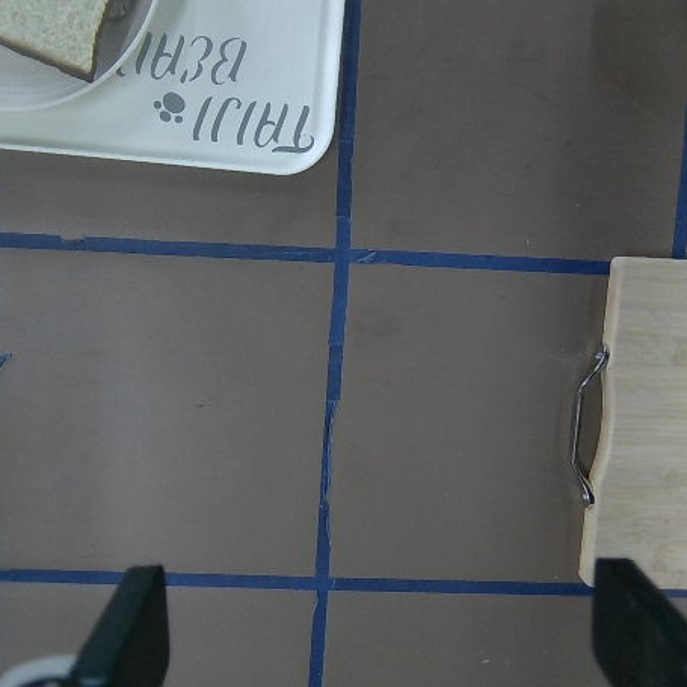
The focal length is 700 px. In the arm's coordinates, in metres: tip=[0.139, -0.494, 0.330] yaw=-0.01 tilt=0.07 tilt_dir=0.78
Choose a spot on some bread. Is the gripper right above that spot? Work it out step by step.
Bread: at (40, 8)
Going straight down, the gripper lands at: (320, 377)
Offset right in the picture: about -0.160 m
Offset up in the picture: about 0.231 m
Picture right, in the arm's axes = (cos(yaw), sin(yaw)) = (cos(-0.01), sin(-0.01)) = (1.000, -0.010)
Picture up, in the arm's axes = (-sin(yaw), cos(yaw)) = (0.010, 1.000)
Move = offset right * picture right + offset up * picture up = -0.160 * (1.000, -0.010) + 0.231 * (0.010, 1.000) = (-0.158, 0.233) m
Goal = tip + move = (0.139, -0.494) + (-0.158, 0.233) = (-0.019, -0.261) m
Length of the move = sqrt((-0.158)^2 + 0.233^2) = 0.282 m
Lined up (within 0.02 m)? 0.282 >= 0.02, so no
